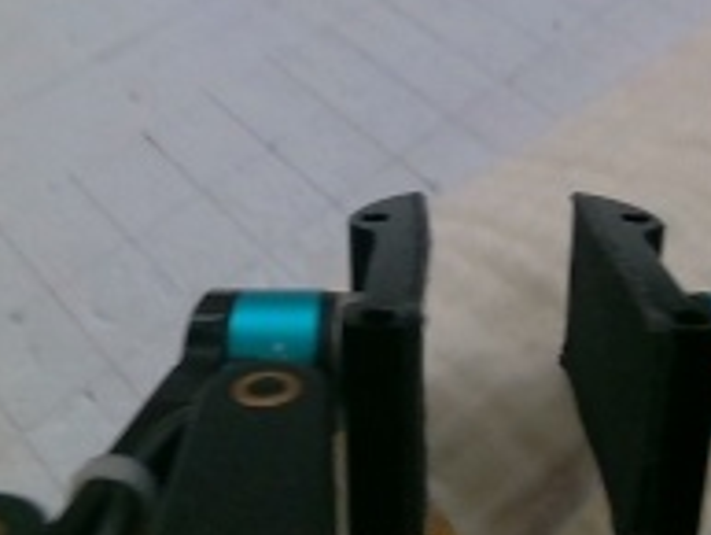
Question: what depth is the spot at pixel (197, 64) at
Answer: It's about 8 in away.

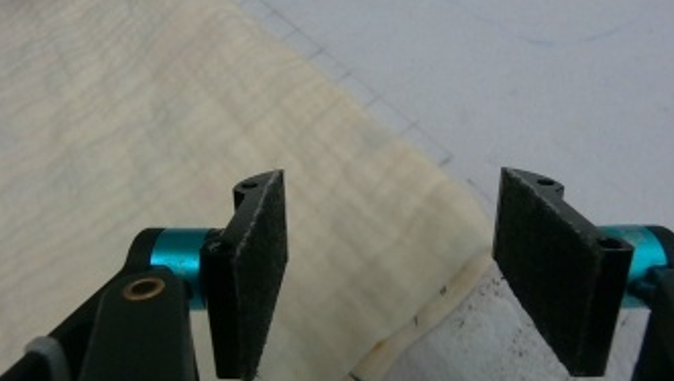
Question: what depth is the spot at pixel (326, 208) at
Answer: It's about 6 in away.

